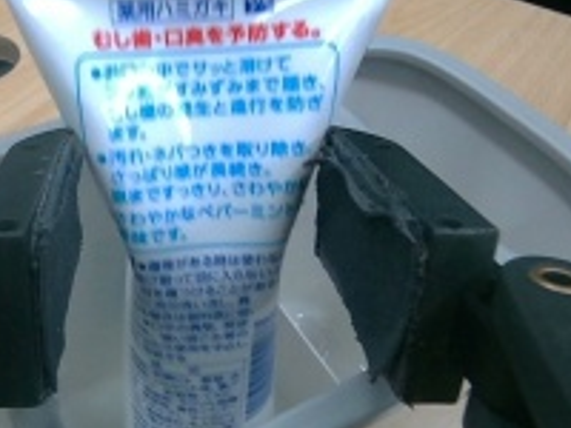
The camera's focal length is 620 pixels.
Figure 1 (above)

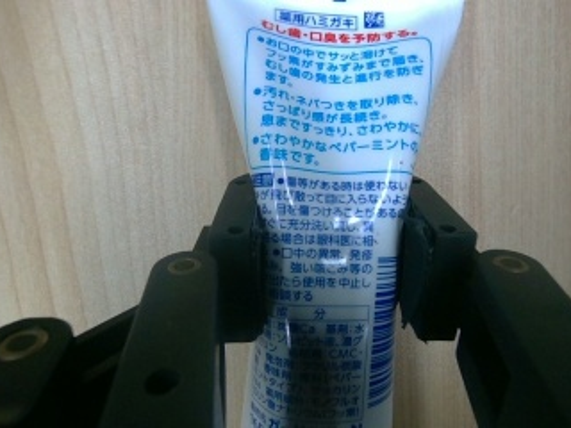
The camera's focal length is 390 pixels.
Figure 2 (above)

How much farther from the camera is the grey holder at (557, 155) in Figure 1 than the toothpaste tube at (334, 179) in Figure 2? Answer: 4.9 cm
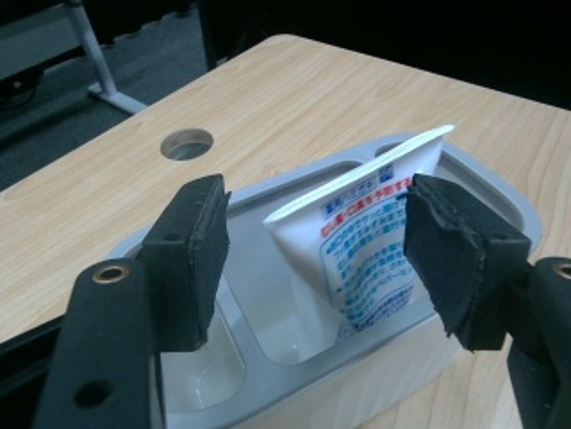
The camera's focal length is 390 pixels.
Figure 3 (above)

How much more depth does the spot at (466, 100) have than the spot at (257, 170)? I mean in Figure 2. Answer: 2.3 cm
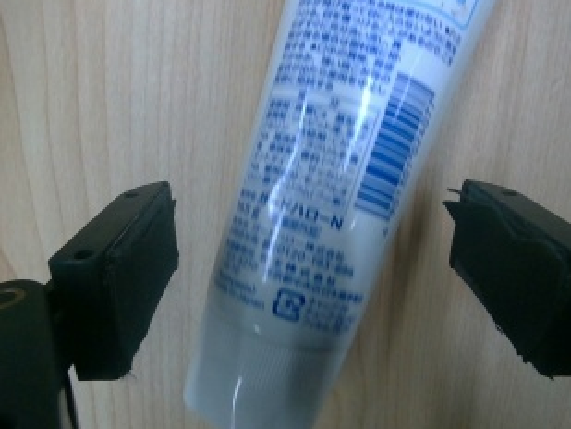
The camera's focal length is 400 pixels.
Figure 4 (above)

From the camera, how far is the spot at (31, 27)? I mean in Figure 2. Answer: 11.9 cm
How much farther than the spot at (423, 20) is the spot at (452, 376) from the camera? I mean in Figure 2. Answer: 3.5 cm
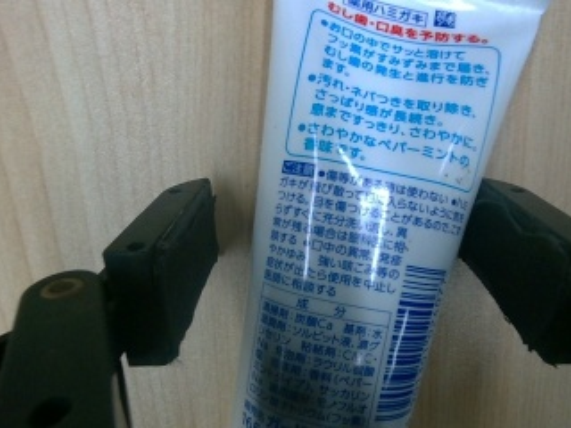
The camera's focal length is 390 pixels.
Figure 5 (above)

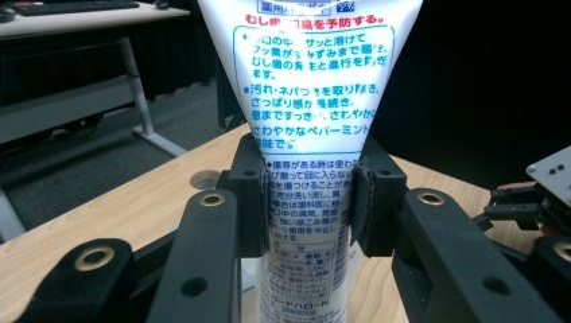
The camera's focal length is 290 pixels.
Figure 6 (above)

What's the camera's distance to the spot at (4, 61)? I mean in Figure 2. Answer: 12.1 cm
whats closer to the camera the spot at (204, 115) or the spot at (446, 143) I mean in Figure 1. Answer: the spot at (204, 115)
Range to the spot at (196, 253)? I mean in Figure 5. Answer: 8.2 cm
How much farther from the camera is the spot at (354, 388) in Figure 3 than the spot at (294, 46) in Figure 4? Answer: 5.6 cm
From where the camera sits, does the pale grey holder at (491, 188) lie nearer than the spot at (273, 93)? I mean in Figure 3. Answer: yep
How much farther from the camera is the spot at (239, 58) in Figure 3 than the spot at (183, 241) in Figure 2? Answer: 35.5 cm
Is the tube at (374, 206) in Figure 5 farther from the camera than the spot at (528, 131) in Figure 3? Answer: nope
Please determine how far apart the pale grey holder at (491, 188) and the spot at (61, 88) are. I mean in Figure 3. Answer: 198.8 cm
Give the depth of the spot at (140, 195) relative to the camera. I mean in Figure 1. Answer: 9.1 cm
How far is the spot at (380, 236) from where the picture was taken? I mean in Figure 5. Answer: 7.3 cm
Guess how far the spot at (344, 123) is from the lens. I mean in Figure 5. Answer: 7.7 cm
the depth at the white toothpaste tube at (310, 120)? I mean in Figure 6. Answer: 8.6 cm
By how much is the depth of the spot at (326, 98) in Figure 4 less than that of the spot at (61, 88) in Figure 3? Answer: 163.8 cm
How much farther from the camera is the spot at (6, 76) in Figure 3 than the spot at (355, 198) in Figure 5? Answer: 127.4 cm
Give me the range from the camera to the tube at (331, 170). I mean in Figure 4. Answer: 8.9 cm
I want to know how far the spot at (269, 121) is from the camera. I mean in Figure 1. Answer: 9.2 cm
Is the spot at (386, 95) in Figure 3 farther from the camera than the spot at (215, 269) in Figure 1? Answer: yep
